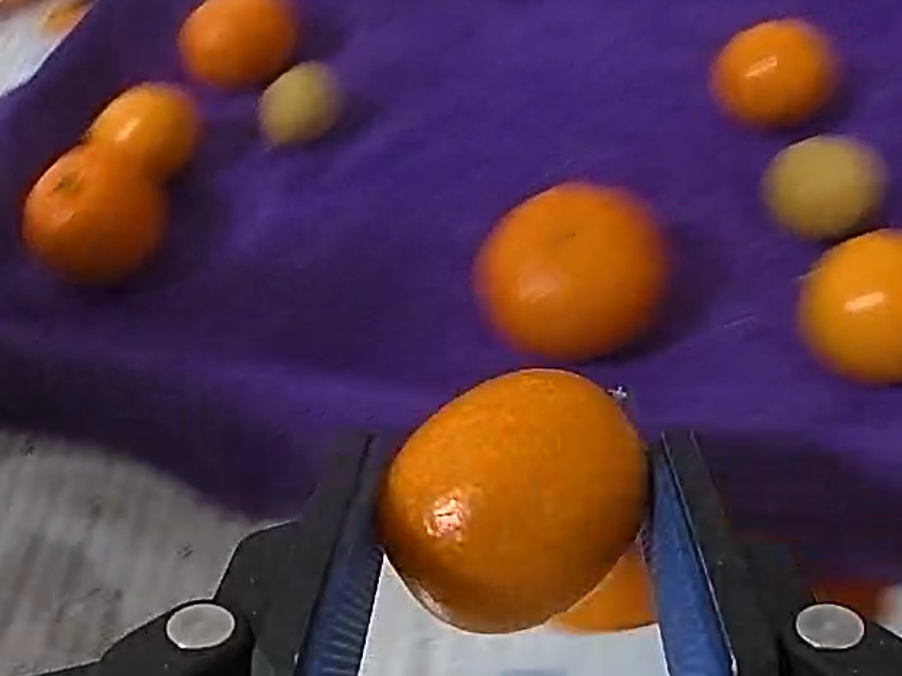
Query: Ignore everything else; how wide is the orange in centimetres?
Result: About 3.6 cm.
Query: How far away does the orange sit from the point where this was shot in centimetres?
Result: Somewhere near 10.6 cm.
